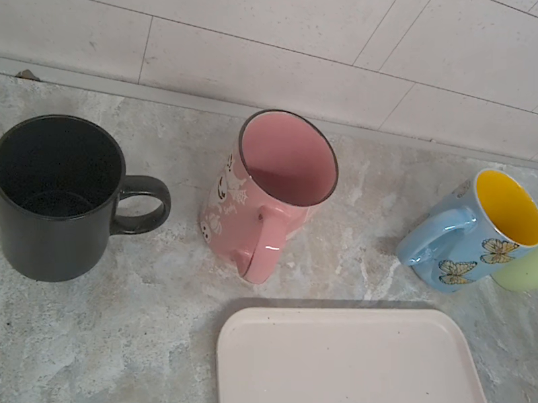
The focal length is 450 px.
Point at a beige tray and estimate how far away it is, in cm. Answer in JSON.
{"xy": [311, 366], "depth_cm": 38.9}
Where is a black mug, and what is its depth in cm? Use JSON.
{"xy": [60, 178], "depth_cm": 36.0}
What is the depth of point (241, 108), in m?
0.529
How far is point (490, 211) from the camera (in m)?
0.470
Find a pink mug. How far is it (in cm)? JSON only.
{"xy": [280, 173], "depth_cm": 41.0}
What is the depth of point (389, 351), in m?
0.428
